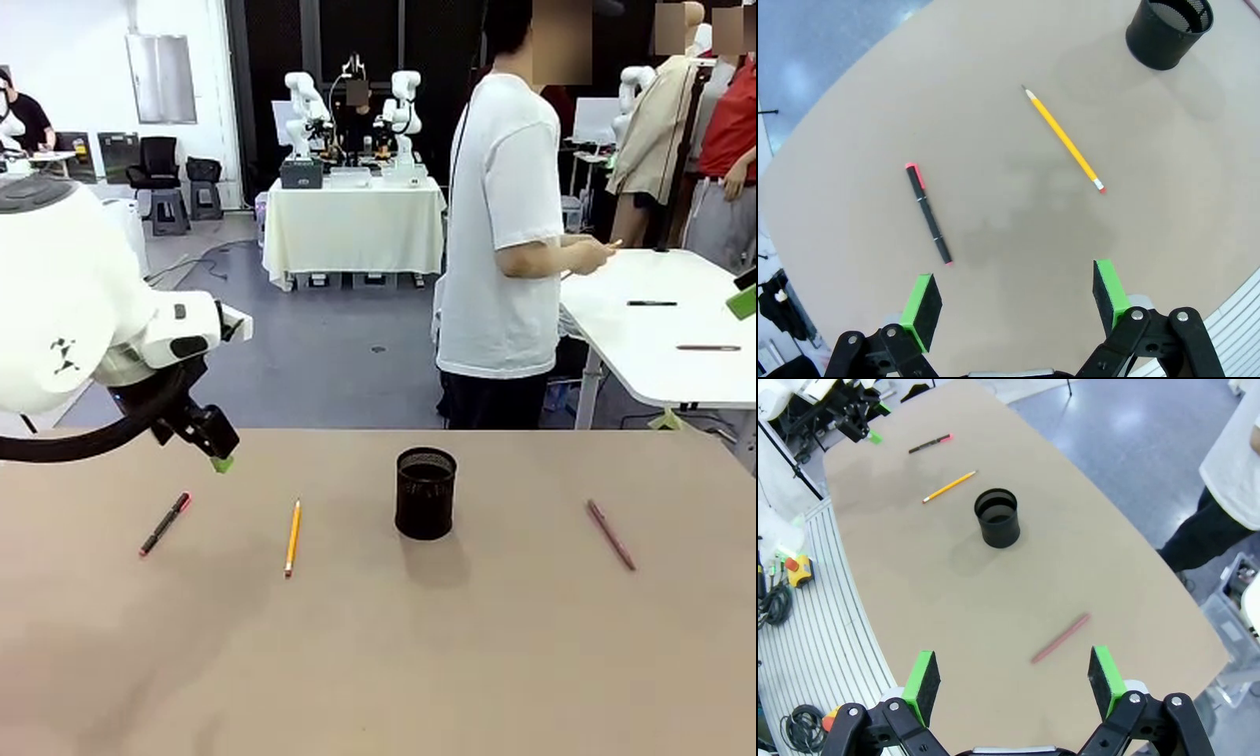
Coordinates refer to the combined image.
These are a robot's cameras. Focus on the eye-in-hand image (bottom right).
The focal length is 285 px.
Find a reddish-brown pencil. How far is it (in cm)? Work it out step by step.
Location: (1060, 638)
Edges: (1032, 663), (1089, 614)
Span in the image = sqrt((1089 - 1032)^2 + (663 - 614)^2) = 75 px
Real span: about 14.1 cm
Distance from the camera = focal length * real span / span in the image = 285 * 14.1 / 75 = 53.6 cm
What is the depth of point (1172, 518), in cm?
163.4
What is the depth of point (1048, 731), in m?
0.46
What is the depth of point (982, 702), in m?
0.48
